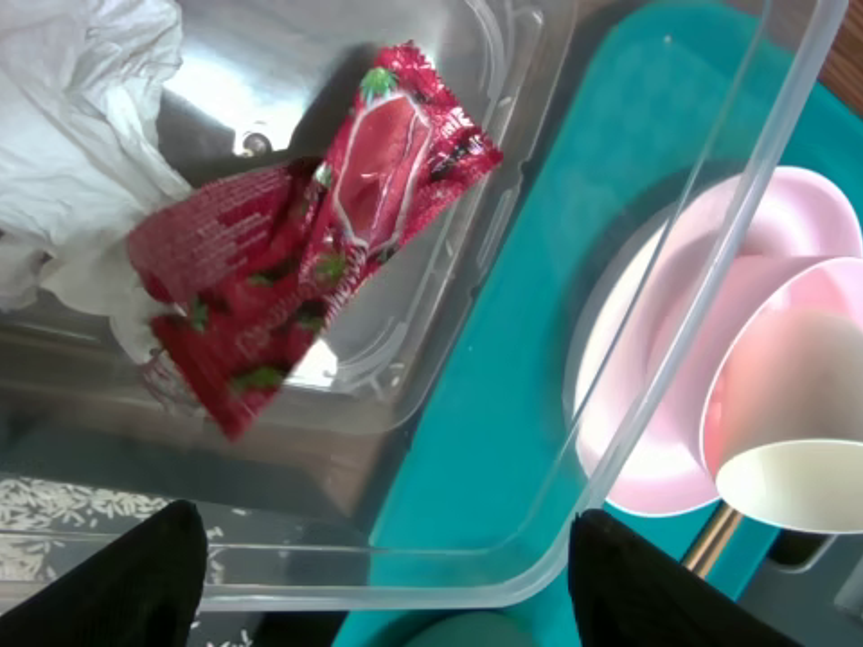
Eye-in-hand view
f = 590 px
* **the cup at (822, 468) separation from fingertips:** 245 mm
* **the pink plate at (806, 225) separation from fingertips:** 301 mm
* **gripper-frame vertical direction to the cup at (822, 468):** down
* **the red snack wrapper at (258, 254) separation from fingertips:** 93 mm
